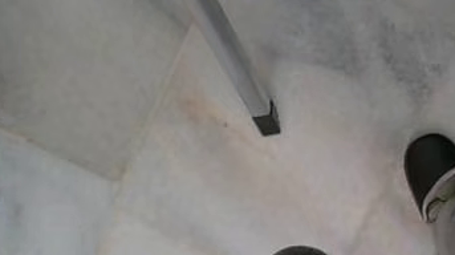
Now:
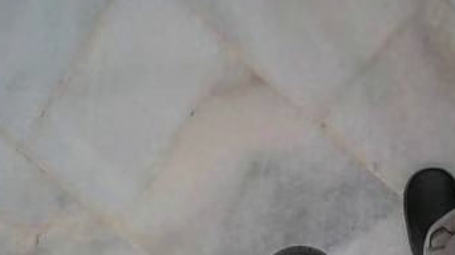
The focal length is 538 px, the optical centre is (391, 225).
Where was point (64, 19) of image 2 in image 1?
out of view
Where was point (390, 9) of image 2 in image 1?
[360, 192]
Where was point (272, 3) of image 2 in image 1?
[248, 214]
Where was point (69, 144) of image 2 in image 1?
out of view
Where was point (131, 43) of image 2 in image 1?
out of view
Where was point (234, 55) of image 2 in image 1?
out of view
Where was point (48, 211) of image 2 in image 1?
out of view
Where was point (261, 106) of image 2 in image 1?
out of view
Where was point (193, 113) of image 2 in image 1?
out of view
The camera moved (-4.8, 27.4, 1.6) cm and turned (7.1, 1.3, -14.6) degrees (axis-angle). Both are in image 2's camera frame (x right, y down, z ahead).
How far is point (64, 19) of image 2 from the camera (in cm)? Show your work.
In image 1: out of view, so can't triangulate
Depth by eye: about 61.4 cm
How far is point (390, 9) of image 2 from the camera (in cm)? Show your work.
In image 1: (360, 192)
Lens distortion: small
Without the rotation = (360, 192) rotated by (-7.1, -1.3, 14.6) degrees = (349, 250)
Shift in y = 250 - 9 = 241 px
Pixels from centre = 250 - 225 = 25 px
Depth = (focal length * move down - pixels from centre * move ahead) / shift = (538 * 27.4 - 25 * 1.6) / 241 = (14741.2 - 40) / 241 = 14701.2 / 241 = 61.0 cm
